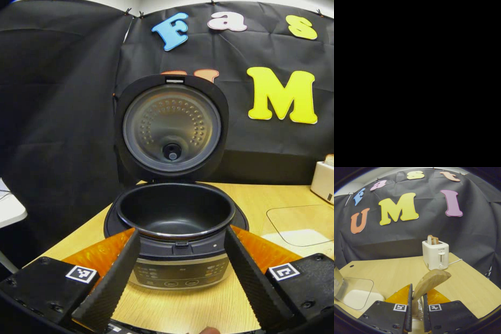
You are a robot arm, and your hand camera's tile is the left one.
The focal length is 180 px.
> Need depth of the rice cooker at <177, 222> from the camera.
0.343 meters.
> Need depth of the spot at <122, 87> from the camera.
0.806 meters.
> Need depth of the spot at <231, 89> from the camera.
0.636 meters.
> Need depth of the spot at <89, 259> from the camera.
0.090 meters.
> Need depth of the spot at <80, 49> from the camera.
0.638 meters.
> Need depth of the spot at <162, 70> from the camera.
0.740 meters.
